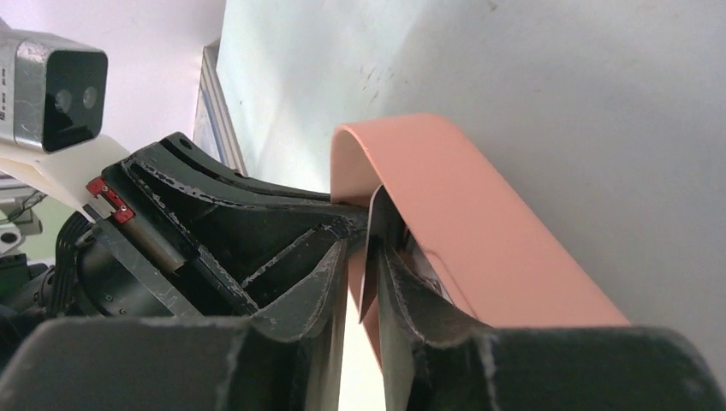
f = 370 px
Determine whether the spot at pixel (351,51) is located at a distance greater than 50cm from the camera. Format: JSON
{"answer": false}
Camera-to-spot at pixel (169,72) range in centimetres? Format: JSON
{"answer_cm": 56.3}
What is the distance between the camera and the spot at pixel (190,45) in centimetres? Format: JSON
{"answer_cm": 53.6}
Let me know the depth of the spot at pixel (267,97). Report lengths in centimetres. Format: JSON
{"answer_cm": 36.6}
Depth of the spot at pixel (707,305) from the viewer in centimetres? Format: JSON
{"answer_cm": 10.5}
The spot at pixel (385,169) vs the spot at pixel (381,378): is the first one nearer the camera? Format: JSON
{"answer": true}
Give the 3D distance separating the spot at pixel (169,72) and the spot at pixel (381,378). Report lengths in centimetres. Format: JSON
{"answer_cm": 54.5}
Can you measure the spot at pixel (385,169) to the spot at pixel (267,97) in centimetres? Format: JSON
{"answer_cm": 29.0}
